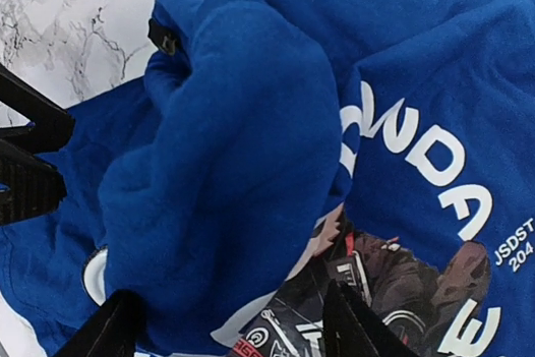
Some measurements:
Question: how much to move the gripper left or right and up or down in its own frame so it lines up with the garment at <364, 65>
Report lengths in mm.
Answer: 60 right and 51 up

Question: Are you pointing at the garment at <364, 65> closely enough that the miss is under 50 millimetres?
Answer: No.

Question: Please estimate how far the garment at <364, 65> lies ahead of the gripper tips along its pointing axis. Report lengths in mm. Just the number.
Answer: 75

